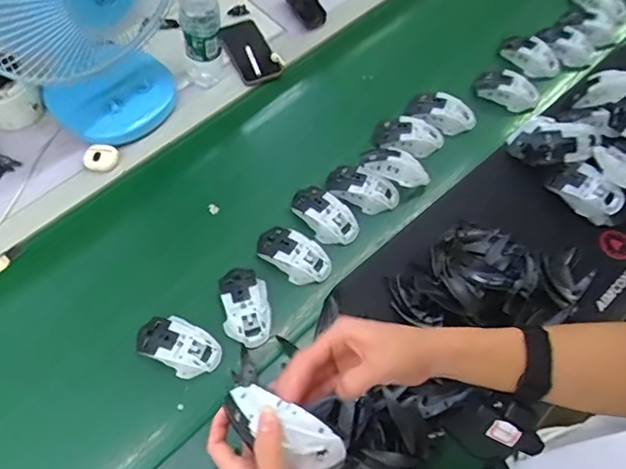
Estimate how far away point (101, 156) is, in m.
0.851
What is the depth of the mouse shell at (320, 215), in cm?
81.6
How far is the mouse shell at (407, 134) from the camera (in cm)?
90.7
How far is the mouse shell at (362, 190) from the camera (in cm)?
84.4
